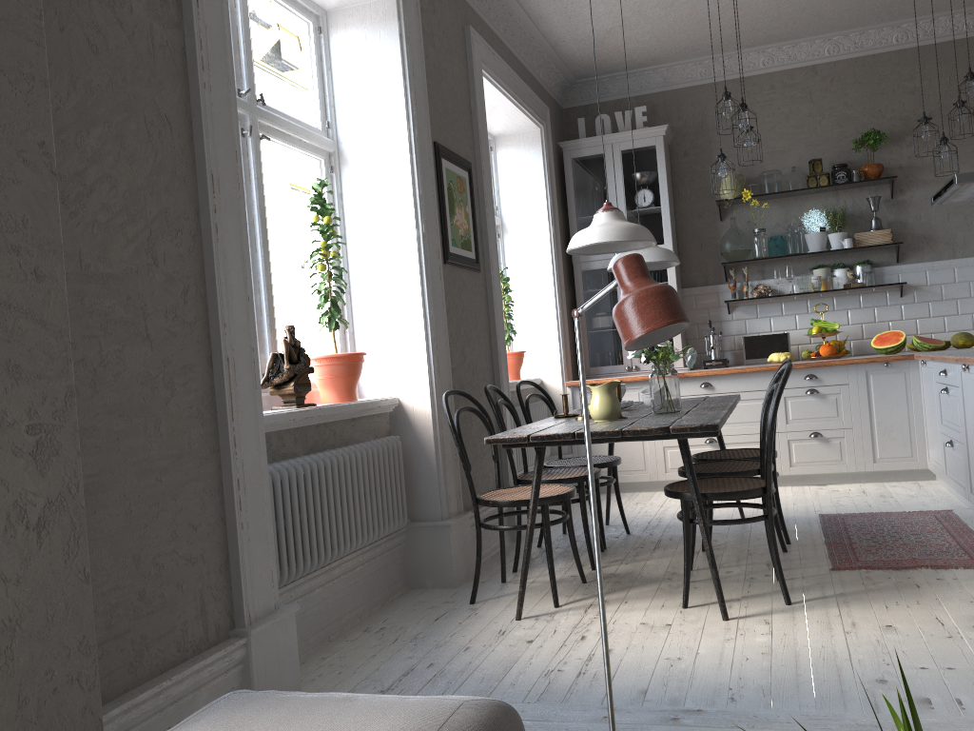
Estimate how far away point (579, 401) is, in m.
3.802
